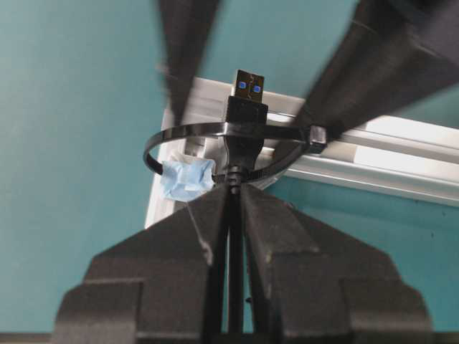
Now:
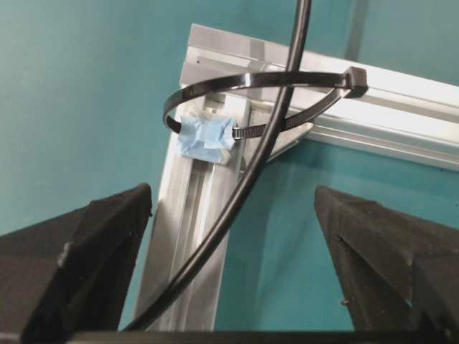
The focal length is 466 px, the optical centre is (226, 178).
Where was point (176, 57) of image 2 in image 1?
[159, 100]
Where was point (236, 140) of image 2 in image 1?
[216, 182]
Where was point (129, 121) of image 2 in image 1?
[114, 163]
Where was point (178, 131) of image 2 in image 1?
[161, 173]
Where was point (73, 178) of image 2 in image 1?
[59, 221]
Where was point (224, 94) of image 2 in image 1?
[204, 138]
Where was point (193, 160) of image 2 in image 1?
[175, 202]
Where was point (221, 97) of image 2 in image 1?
[201, 140]
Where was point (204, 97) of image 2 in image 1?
[184, 141]
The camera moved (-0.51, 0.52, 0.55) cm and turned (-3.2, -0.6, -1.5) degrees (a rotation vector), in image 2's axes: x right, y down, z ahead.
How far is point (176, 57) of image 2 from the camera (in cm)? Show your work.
Same point in image 1: (159, 100)
Lens distortion: small
With the camera's turn undone = (159, 100) rotated by (3.2, 0.6, 1.5) degrees = (166, 71)
Shift in y = 71 - 57 = 14 px
Pixels from centre = 71 - 178 = -107 px
Depth = (focal length × move down - pixels from centre × move ahead) / shift = (466 × 0.52 - (-107) × 0.55) / 14 = (242.32 - (-58.85)) / 14 = 301.17 / 14 = 21.5 cm
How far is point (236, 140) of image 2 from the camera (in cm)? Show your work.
Same point in image 1: (216, 182)
Lens distortion: small
With the camera's turn undone = (216, 182) rotated by (3.2, 0.6, 1.5) degrees = (221, 156)
Shift in y = 156 - 140 = 16 px
Pixels from centre = 156 - 178 = -22 px
Depth = (focal length × move down - pixels from centre × move ahead) / shift = (466 × 0.52 - (-22) × 0.55) / 16 = (242.32 - (-12.1)) / 16 = 254.42 / 16 = 15.9 cm
